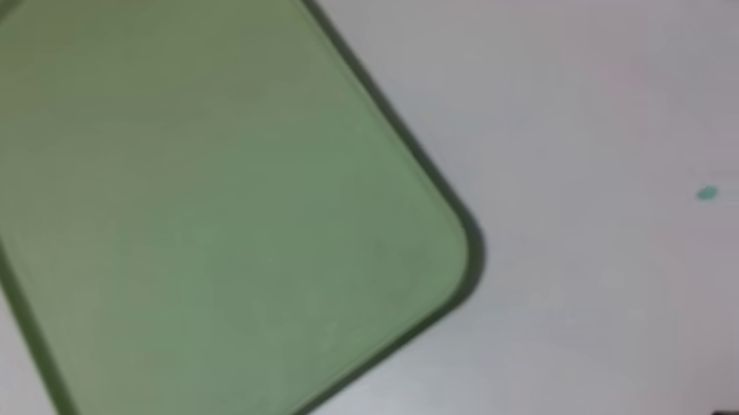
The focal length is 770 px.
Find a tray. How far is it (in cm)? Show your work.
Location: (205, 227)
Edges: (10, 306), (352, 59)
Apparent span = sqrt((352 - 10)^2 + (306 - 59)^2) = 422 px
Actual span ≈ 27.1 cm
Distance from the camera = focal length * actual span / apparent span = 770 * 27.1 / 422 = 49.4 cm
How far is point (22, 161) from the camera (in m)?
0.531
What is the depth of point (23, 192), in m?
0.526
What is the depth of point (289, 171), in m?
0.452
